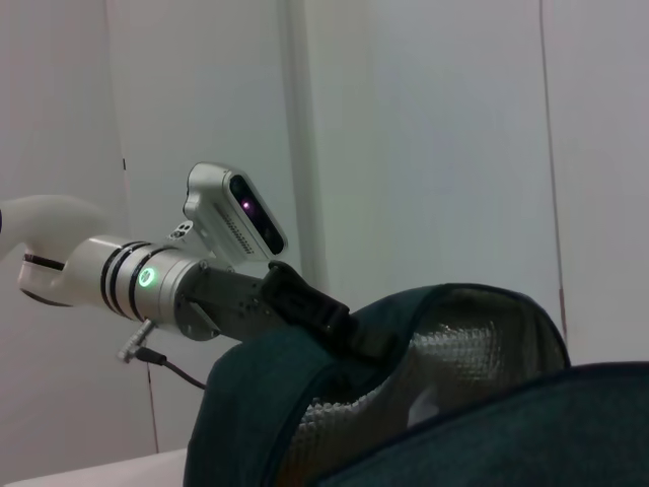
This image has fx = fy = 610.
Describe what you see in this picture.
A pale robot arm with a camera mounted on it reaches its dark gripper toward an open dark green bag with a silvery lining, in front of a plain light wall.
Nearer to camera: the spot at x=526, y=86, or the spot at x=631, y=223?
spot at x=631, y=223
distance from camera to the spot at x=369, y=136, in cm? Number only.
99.8
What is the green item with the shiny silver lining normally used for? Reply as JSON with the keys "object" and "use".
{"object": "insulated bag", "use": "carrying food or drinks and keeping them cold or warm"}
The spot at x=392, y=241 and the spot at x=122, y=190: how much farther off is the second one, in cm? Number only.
43.1
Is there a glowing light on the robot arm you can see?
Yes, a green one.
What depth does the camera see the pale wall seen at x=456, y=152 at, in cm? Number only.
74.6
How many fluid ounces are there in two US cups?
Two US cups hold 16 US fluid ounces.
